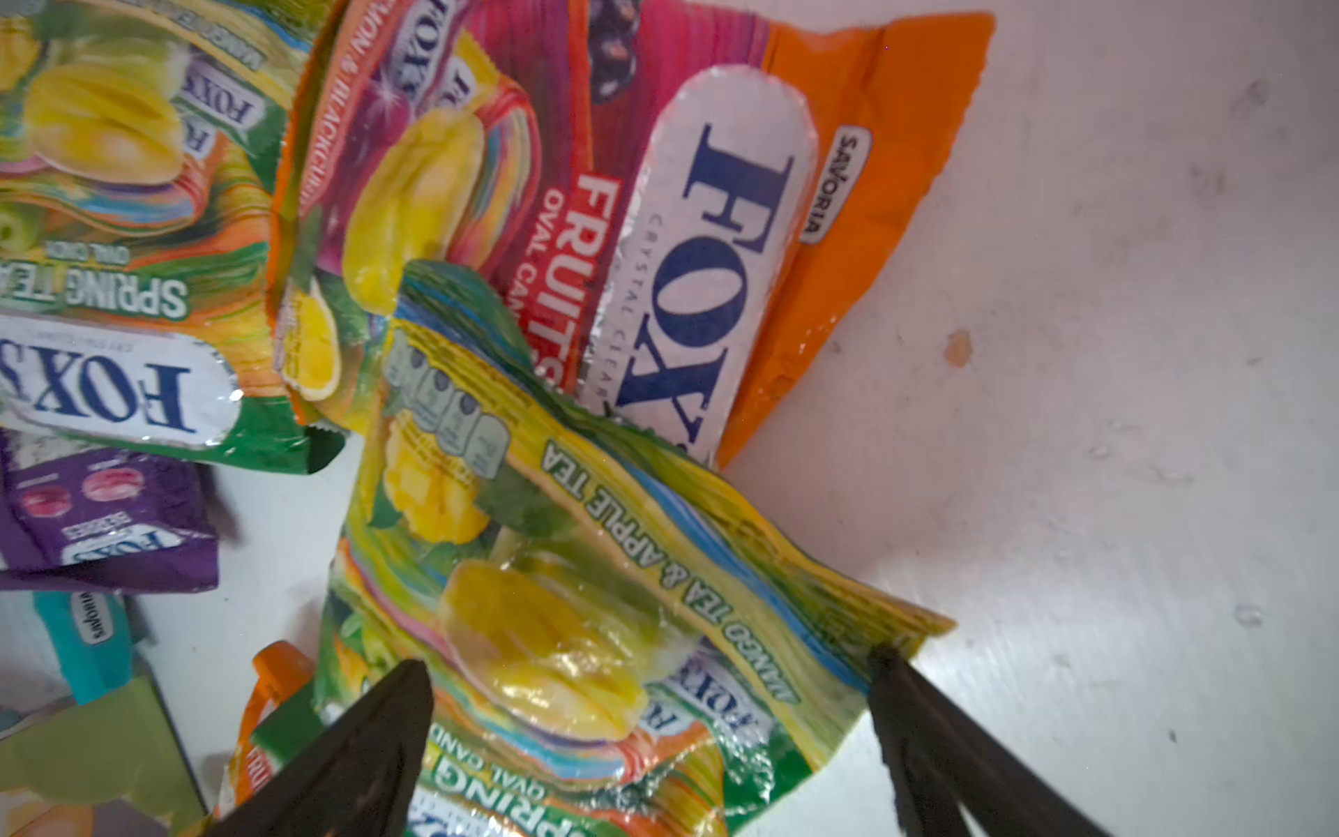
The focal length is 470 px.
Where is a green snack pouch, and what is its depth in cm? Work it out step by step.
Pixel: (644, 649)
Endpoints: (354, 488), (779, 797)
Span in pixels = √((779 − 354)² + (797 − 488)²) = 525 px
Physical span ≈ 11.4 cm
Distance = focal length × physical span ÷ span in pixels = 470 × 11.4 ÷ 525 = 10.2 cm
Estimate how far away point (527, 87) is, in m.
0.11
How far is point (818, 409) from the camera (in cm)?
12.1
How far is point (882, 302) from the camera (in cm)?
11.4
